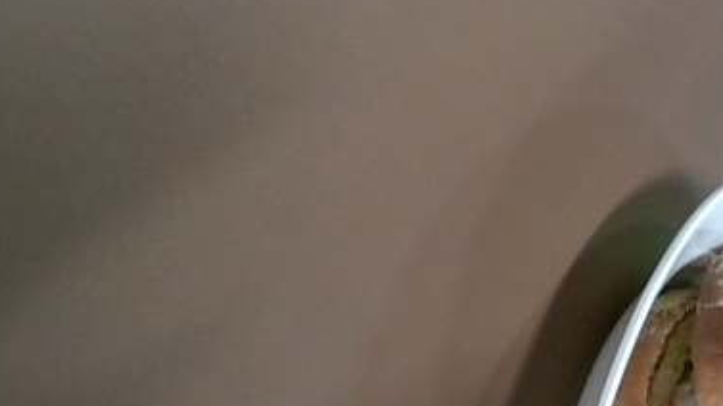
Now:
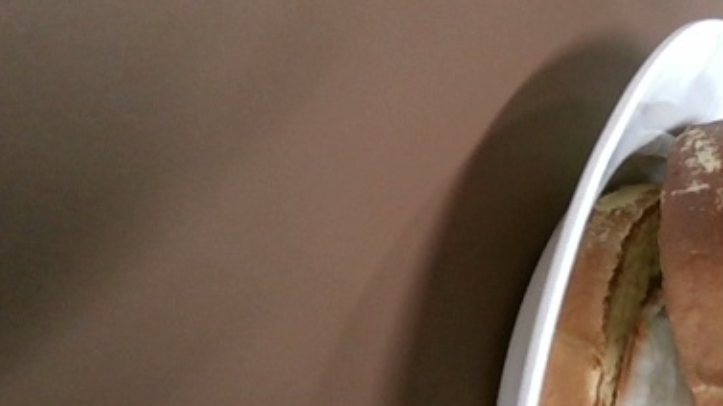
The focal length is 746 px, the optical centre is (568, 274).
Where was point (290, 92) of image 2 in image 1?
[466, 239]
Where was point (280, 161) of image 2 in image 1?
[456, 282]
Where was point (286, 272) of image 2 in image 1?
[450, 353]
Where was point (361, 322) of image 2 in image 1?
[487, 387]
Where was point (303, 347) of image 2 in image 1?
[454, 402]
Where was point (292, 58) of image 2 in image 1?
[469, 217]
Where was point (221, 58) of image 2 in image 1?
[434, 222]
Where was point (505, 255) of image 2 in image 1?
[579, 340]
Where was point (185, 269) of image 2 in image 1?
[401, 351]
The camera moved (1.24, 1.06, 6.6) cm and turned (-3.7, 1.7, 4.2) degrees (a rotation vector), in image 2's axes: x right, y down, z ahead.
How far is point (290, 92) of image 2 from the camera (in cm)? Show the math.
Same point in image 1: (466, 239)
Lens distortion: small
Corrected for the turn = (466, 239) rotated by (3.7, -1.7, -4.2) degrees = (439, 199)
Shift in x = 439 − 290 = 149 px
Pixels from centre = 439 − 568 = -129 px
Depth = (focal length × move right − pixels from centre × move ahead) ÷ shift = (746 × 1.24 − (-129) × 6.6) ÷ 149 = (925.04 − (-851.4)) ÷ 149 = 1776.44 ÷ 149 = 11.9 cm
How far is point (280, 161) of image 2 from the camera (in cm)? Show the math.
Same point in image 1: (456, 282)
Lens distortion: small
Corrected for the turn = (456, 282) rotated by (3.7, -1.7, -4.2) degrees = (432, 243)
Shift in x = 432 − 280 = 152 px
Pixels from centre = 432 − 568 = -136 px
Depth = (focal length × move right − pixels from centre × move ahead) ÷ shift = (746 × 1.24 − (-136) × 6.6) ÷ 152 = (925.04 − (-897.6)) ÷ 152 = 1822.64 ÷ 152 = 12.0 cm
